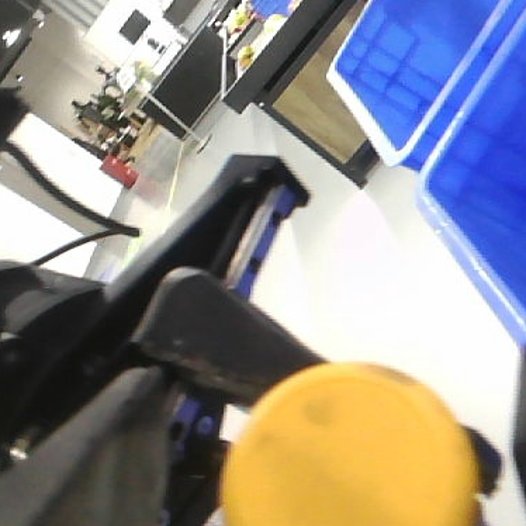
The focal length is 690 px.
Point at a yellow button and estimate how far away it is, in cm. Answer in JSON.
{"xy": [353, 477], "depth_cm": 10.0}
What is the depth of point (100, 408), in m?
0.097
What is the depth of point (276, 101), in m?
3.087
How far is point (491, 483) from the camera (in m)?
0.133
